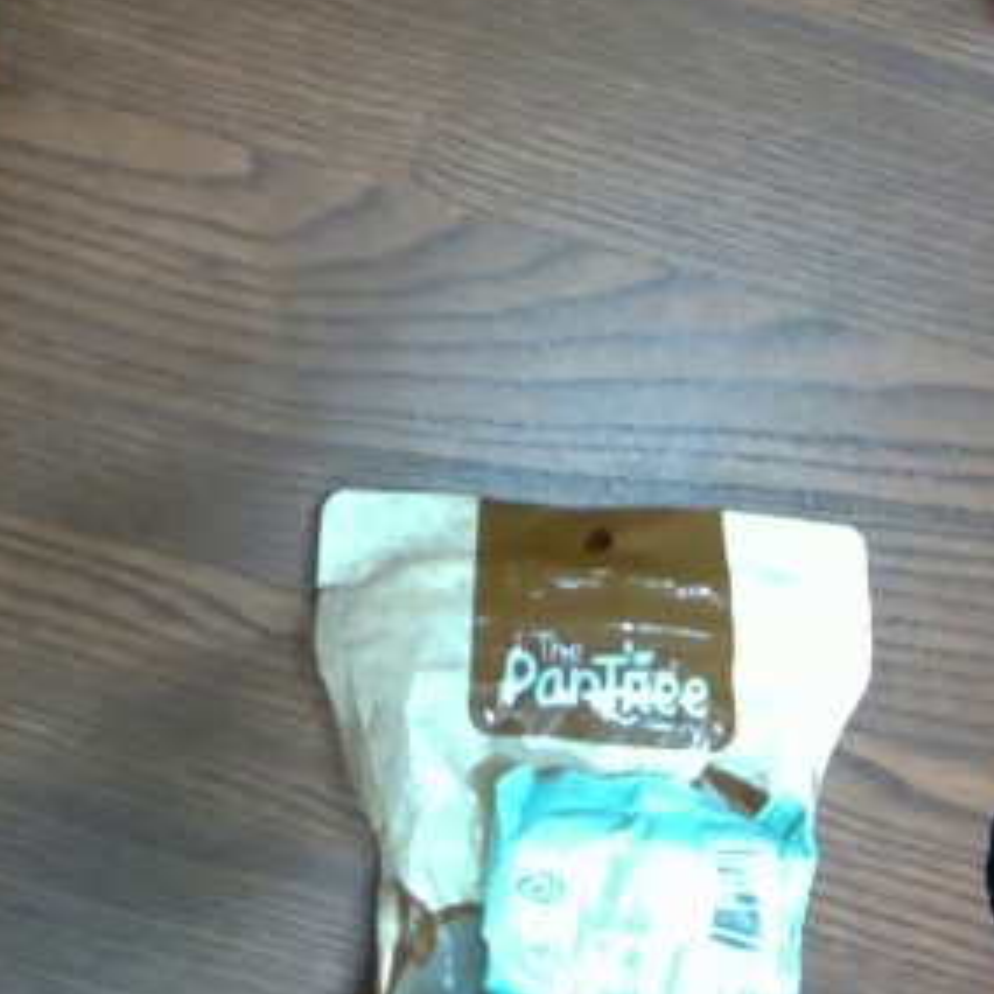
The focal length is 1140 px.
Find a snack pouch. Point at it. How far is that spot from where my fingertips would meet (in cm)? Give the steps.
Where the fingertips would meet: at (401, 811), depth: about 9.5 cm
Snack pouch: at (593, 666), depth: about 29.6 cm
Ahead = object depth - fingertip depth = 29.6 - 9.5 = 20.1 cm
Right of the fingertips: about 4.8 cm
Down from the fingertips: about 3.3 cm
Straight-line distance = sqrt(ahead^2 + right^2 + down^2) = sqrt(20.1^2 + 4.8^2 + 3.3^2) = 20.9 cm
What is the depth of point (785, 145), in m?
0.35
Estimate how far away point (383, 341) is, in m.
0.34
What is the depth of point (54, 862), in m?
0.32
